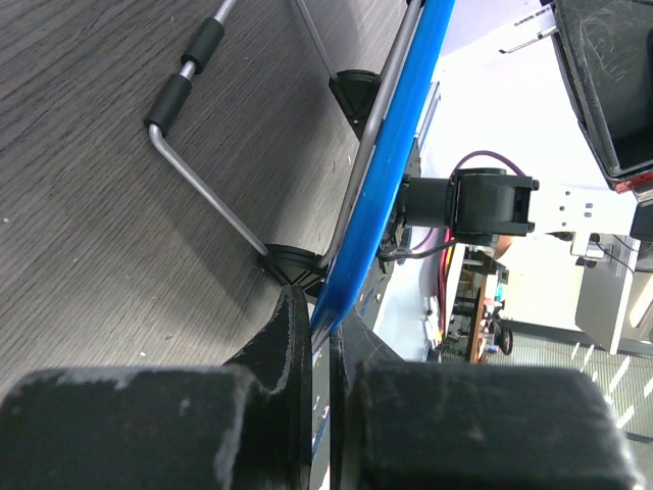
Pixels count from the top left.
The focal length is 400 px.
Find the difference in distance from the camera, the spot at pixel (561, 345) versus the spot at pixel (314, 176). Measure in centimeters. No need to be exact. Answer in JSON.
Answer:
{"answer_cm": 345}
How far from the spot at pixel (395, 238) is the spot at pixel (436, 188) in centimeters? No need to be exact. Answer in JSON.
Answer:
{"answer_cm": 8}
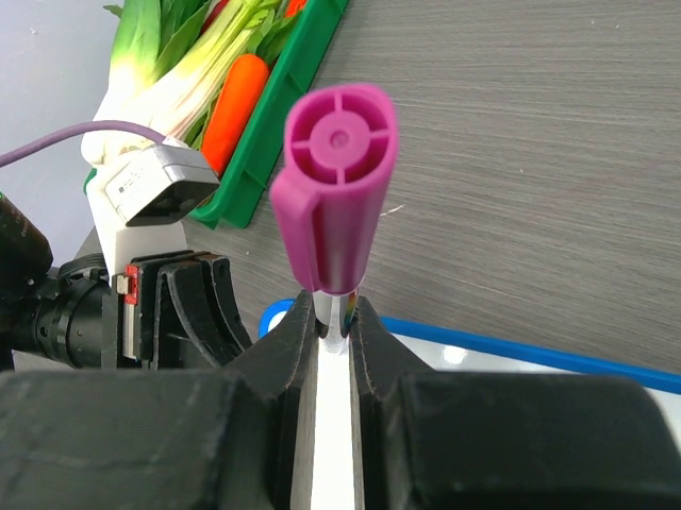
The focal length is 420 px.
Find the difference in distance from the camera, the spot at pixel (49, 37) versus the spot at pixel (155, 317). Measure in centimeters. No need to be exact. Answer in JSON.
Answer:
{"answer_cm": 32}
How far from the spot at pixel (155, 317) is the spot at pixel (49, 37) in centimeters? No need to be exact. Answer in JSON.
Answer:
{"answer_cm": 53}
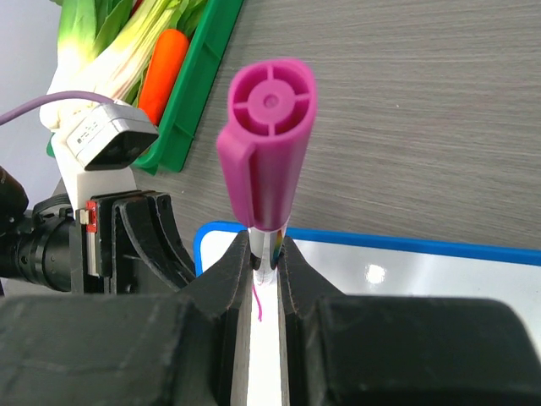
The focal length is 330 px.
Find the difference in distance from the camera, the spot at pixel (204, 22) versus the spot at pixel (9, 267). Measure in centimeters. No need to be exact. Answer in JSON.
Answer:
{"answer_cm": 19}
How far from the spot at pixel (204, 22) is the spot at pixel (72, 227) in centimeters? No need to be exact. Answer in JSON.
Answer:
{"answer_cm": 33}
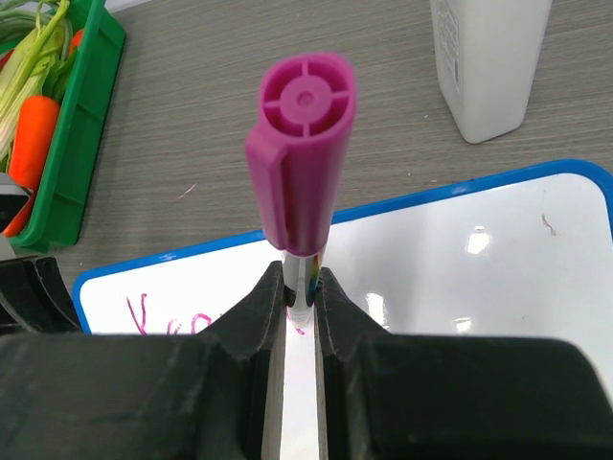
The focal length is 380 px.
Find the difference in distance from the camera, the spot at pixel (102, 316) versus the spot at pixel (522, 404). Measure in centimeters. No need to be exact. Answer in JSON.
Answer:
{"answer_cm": 21}
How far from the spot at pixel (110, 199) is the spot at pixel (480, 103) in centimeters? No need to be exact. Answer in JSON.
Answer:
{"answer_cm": 41}
